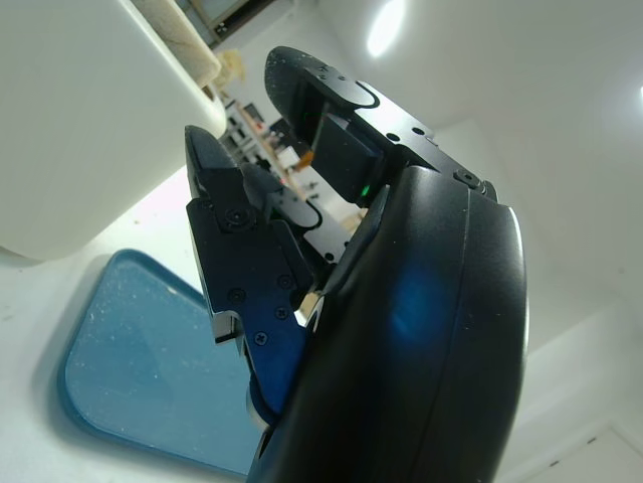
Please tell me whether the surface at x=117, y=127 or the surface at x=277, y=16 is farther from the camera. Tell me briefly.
The farther one is the surface at x=277, y=16.
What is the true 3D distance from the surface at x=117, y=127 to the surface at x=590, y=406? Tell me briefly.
Roughly 185.5 inches in a straight line.
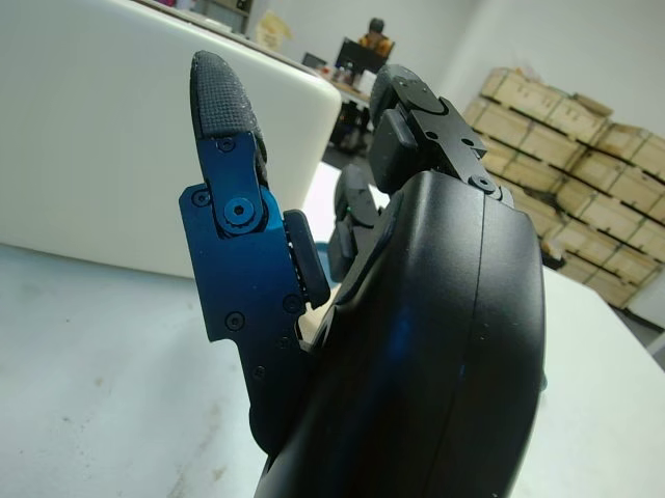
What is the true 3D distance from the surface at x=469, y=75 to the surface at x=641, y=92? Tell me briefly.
Roughly 59.4 inches in a straight line.
